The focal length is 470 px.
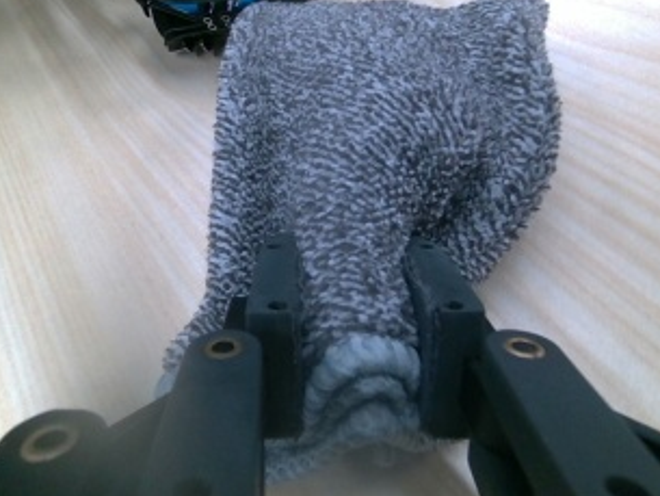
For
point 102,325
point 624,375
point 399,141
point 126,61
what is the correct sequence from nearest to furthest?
point 399,141, point 624,375, point 102,325, point 126,61

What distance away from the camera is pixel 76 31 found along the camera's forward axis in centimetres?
22.0

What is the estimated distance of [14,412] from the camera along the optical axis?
122mm

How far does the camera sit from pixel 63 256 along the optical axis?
148 millimetres

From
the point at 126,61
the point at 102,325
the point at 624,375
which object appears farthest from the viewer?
the point at 126,61

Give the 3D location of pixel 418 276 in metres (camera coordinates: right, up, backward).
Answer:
(0.015, -0.005, -0.080)

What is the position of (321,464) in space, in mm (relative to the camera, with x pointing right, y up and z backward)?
(-2, -38, -83)

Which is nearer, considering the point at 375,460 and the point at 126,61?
the point at 375,460

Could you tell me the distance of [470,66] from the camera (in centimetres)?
10.2

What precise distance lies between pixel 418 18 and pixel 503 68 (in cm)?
2.4

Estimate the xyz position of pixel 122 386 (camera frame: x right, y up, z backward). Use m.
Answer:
(-0.055, -0.037, -0.122)

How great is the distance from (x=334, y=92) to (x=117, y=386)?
0.093 meters

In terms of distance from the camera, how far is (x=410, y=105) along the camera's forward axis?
0.295 feet

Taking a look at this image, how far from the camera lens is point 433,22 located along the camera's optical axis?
0.361 feet

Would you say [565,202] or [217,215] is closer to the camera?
[217,215]

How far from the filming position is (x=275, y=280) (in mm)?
75

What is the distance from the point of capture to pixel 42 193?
16.4cm

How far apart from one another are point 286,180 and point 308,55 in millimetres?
29

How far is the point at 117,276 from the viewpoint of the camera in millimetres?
141

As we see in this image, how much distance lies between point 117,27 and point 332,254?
199 millimetres

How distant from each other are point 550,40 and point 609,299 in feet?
0.332

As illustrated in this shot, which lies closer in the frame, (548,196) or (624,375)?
(624,375)
